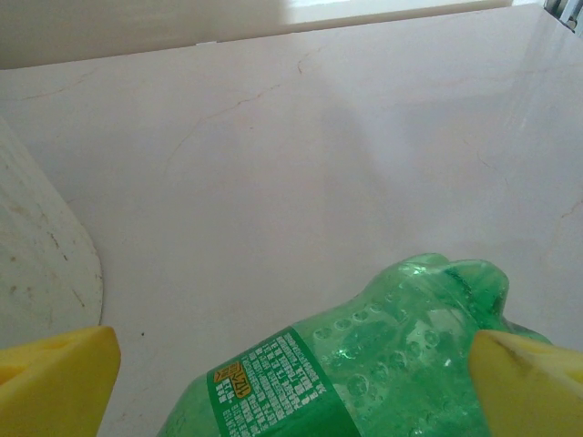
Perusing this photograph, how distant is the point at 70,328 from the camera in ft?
0.510

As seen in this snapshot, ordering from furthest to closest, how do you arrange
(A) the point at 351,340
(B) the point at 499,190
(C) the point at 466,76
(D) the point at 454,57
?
1. (D) the point at 454,57
2. (C) the point at 466,76
3. (B) the point at 499,190
4. (A) the point at 351,340

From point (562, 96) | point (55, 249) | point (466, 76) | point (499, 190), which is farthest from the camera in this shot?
point (466, 76)

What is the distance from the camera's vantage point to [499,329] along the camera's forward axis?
0.370 feet

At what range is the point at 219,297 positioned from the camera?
0.183 m

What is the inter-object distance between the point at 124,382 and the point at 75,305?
0.042 metres

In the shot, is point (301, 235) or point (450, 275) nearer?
point (450, 275)

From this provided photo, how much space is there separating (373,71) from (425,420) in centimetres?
28.1

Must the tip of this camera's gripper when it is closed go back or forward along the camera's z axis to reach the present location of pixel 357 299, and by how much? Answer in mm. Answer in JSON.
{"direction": "forward", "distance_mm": 31}

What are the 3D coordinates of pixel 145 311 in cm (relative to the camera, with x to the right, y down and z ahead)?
(-7.4, 4.8, 18.2)

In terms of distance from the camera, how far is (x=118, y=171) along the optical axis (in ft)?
0.836

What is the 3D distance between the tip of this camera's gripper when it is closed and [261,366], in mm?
17

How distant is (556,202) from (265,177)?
0.561 feet

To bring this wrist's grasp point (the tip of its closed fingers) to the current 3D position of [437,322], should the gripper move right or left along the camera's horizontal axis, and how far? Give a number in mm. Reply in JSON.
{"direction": "right", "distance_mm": 44}

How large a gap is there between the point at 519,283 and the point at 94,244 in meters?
0.233

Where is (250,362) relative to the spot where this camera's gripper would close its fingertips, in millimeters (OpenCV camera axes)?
(-13, 9, 13)

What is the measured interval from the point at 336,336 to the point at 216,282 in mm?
96

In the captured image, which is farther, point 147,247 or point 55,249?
point 147,247

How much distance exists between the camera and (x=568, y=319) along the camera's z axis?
158mm

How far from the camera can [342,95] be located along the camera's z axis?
0.289m

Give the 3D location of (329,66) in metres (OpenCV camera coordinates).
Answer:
(0.035, -0.137, 0.320)

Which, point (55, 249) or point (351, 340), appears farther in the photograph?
point (55, 249)

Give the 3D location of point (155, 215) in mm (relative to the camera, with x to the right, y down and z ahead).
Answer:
(-84, -2, 224)

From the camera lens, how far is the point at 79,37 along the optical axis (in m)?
0.402

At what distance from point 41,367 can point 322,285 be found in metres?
0.130

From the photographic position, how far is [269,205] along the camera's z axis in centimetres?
22.0

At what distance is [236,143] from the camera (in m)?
0.262
